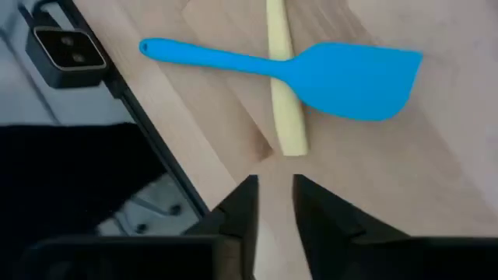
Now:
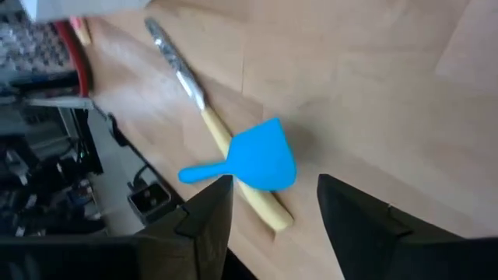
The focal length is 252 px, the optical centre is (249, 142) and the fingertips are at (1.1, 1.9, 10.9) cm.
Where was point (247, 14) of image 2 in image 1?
out of view
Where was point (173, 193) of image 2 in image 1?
[108, 60]
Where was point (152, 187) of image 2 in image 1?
[79, 37]
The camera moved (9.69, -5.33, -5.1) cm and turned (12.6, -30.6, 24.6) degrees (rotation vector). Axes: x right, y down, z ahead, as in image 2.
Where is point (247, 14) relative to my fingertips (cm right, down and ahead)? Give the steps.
Same point in image 1: out of view, so can't triangulate
Estimated depth ≈ 14.0 cm
Right of the camera = (x − centre x) × depth ÷ focal length = (247 − 249) × 14.0 ÷ 252 = -0.1 cm
Down from the camera = (y − centre y) × depth ÷ focal length = (14 − 142) × 14.0 ÷ 252 = -7.1 cm
From the fingertips = (right, down, depth) − fingertips = (-0.1, -7.1, 14.0) − (1.1, 1.9, 10.9) = (-1.2, -9.0, 3.1) cm
Would the fingertips close on that exact spot? no
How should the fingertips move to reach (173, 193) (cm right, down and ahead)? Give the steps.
Same point in image 1: (108, 60)
Lens distortion: small
Without the rotation = (108, 60) rotated by (-12.6, 30.6, -24.6) degrees = (247, 153)
Disparity in x = 247 − 173 = 74 px
Pixels from centre = 247 − 249 = -2 px
Depth = (focal length × move right − pixels from centre × move ahead) ÷ disparity = (252 × 9.69 − (-2) × (-5.1)) ÷ 74 = (2441.88 − 10.2) ÷ 74 = 2431.68 ÷ 74 = 32.9 cm
Right of the camera = (x − centre x) × depth ÷ focal length = (173 − 249) × 32.9 ÷ 252 = -9.9 cm
Down from the camera = (y − centre y) × depth ÷ focal length = (193 − 142) × 32.9 ÷ 252 = 6.7 cm
From the fingertips = (right, down, depth) − fingertips = (-9.9, 6.7, 32.9) − (1.1, 1.9, 10.9) = (-11.0, 4.8, 22.0) cm
Would the fingertips close on that exact spot? no
